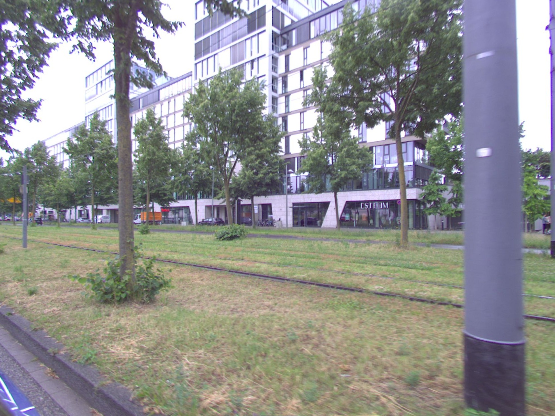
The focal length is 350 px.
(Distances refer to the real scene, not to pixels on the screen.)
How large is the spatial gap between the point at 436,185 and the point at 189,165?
90.6ft

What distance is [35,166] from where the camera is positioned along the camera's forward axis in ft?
156

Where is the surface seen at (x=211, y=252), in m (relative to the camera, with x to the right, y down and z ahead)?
(-2.72, 1.79, 14.24)

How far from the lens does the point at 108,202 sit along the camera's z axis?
6152 cm

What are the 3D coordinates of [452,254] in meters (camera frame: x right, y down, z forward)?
(6.46, 1.66, 12.81)

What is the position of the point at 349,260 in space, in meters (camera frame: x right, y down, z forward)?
(2.33, 1.66, 11.29)

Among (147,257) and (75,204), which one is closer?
(147,257)

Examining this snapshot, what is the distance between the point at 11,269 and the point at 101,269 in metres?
2.22

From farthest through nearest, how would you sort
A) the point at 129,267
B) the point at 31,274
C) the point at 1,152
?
the point at 1,152
the point at 129,267
the point at 31,274

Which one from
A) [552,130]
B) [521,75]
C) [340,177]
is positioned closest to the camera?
[521,75]

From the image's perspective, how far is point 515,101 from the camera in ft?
6.44

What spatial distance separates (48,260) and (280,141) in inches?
494

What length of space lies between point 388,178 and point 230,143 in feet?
100

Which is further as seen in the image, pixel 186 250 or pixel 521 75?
pixel 186 250

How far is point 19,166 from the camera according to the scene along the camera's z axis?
4457 cm

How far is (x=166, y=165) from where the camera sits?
1025 inches

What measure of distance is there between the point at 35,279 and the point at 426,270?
30.3ft

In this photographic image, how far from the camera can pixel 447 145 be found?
22.6 metres

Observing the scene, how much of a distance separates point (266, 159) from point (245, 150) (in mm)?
1459

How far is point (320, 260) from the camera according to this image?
11270mm

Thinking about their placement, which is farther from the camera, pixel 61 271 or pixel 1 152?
pixel 1 152

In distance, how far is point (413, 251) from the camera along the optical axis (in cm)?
1319

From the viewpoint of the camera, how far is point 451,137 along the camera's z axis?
2429 cm
